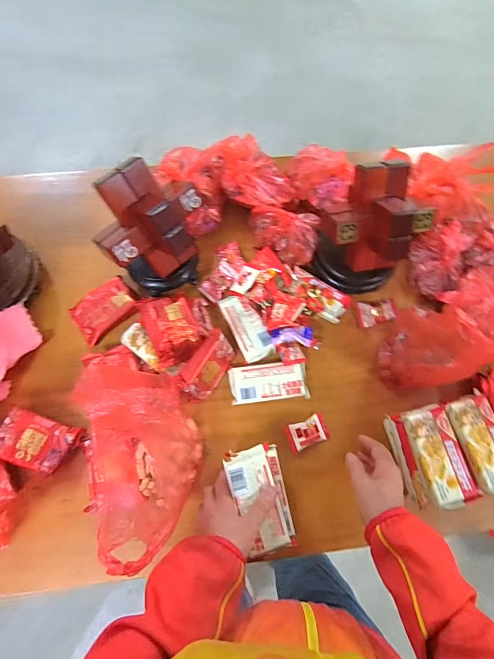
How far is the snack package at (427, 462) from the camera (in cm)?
57.1
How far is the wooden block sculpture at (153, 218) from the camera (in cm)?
62.7
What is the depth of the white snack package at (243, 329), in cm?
68.3
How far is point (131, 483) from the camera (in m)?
0.432
